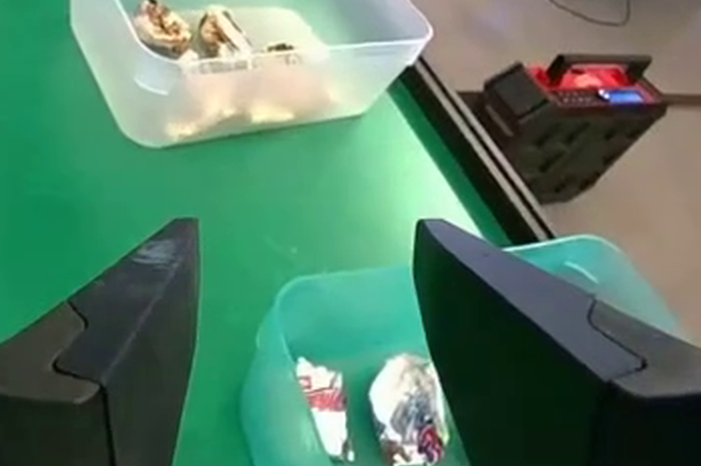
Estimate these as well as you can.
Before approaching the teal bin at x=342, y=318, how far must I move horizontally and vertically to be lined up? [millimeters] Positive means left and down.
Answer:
(-21, +99)
